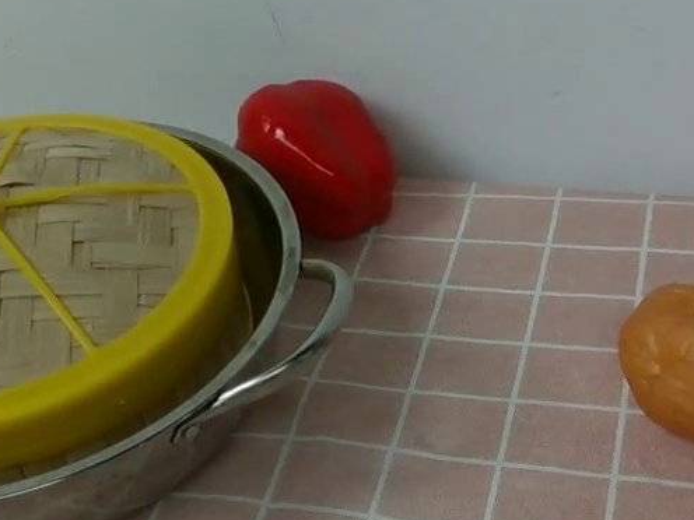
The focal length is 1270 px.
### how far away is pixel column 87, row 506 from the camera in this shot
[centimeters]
51.5 centimeters.

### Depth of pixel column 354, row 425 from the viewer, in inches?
23.0 inches.

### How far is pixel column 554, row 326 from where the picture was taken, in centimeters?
62.2 centimeters.

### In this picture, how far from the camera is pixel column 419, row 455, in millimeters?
565 millimeters.

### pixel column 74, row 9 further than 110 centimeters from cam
No.

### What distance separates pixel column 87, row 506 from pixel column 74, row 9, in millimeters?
337 millimeters.

